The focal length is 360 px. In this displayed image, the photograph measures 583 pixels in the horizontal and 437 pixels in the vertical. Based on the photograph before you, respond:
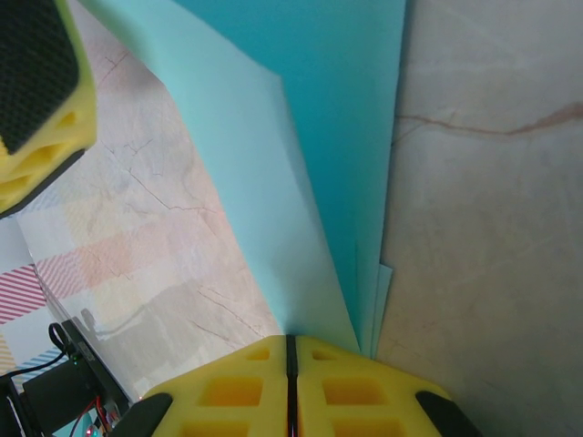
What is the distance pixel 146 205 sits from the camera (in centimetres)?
14.0

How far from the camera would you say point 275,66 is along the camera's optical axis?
0.067 m

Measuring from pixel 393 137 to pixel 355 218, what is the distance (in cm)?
1.6

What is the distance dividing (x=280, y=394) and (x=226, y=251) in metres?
0.052

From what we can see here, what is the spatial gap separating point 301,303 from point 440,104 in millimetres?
54

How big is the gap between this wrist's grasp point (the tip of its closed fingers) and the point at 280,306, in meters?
0.013

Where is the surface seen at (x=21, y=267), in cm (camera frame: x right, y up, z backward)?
(-45.4, -8.1, -60.5)

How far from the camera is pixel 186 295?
0.460 feet

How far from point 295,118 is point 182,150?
5.0 cm

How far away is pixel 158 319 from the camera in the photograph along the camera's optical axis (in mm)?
178

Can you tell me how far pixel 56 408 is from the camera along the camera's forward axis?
1.196 ft

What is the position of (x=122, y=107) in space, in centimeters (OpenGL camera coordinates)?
(-5.9, 4.0, -12.7)

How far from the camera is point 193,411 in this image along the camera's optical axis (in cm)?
5.7

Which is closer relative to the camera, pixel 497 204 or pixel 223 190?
pixel 497 204

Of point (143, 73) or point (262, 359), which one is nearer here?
point (262, 359)

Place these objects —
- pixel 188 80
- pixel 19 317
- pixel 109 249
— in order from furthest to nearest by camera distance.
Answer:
1. pixel 19 317
2. pixel 109 249
3. pixel 188 80

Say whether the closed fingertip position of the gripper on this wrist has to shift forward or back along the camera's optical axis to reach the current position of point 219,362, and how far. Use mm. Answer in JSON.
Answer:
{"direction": "back", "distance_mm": 19}

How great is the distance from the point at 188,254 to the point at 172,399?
71 mm

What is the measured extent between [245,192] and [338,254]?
0.096 feet

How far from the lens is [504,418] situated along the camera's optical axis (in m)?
0.058

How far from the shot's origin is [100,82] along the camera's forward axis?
5.25 inches

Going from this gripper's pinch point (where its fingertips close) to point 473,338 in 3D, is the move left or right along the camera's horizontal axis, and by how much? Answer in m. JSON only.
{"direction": "right", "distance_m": 0.029}

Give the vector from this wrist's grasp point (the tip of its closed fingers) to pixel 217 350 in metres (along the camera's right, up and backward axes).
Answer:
(-0.028, -0.015, -0.044)

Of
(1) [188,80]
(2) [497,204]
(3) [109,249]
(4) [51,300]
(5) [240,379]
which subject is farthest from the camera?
(4) [51,300]

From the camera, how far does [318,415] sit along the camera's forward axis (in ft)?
0.183

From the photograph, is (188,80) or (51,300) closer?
(188,80)

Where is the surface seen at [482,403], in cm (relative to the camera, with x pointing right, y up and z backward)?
(3.3, -3.1, -6.0)
